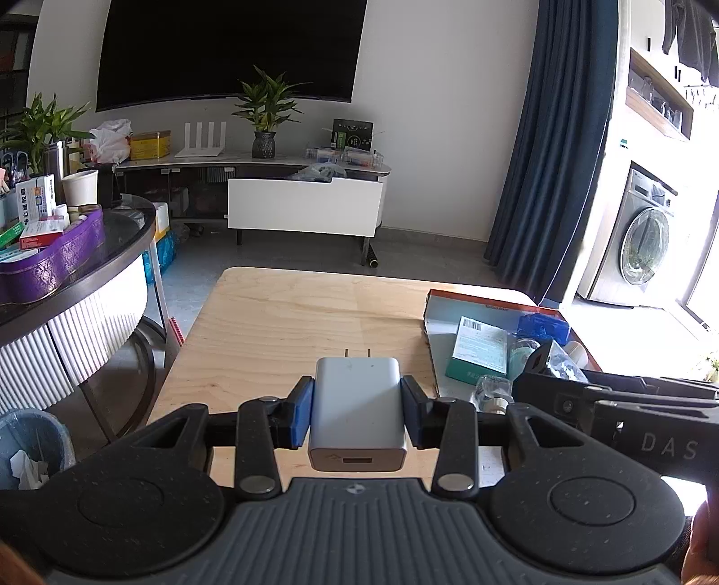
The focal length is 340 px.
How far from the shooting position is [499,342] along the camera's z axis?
1.329 feet

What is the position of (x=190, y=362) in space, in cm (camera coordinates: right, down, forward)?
(-19.2, 6.1, 34.8)

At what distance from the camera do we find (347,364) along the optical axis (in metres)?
0.142

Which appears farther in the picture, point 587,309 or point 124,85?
point 587,309

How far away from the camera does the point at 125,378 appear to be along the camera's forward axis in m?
0.726

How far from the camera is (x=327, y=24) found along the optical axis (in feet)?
3.688

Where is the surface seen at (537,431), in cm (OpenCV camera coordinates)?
(5.1, 3.5, 8.2)

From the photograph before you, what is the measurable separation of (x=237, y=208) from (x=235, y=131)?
0.510 meters

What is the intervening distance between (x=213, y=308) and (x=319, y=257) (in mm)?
1106

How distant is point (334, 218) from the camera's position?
50.23 inches

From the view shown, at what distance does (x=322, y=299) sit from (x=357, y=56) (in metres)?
1.376

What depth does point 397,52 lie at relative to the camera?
1259mm

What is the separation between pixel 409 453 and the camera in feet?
0.955

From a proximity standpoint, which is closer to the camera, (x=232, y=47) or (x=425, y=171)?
(x=232, y=47)

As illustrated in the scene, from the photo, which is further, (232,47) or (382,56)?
(382,56)

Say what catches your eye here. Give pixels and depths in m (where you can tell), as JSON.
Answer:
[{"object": "round dark table", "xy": [113, 270], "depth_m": 0.419}, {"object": "wooden table", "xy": [279, 324], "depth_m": 0.435}, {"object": "TV stand", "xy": [306, 212], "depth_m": 1.245}, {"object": "waste bin", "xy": [32, 446]}, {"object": "white wall charger", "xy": [357, 419], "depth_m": 0.122}, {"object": "washing machine", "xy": [643, 243], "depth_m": 1.369}]

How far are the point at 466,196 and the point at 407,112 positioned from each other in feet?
1.821

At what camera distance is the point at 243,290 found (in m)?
0.495
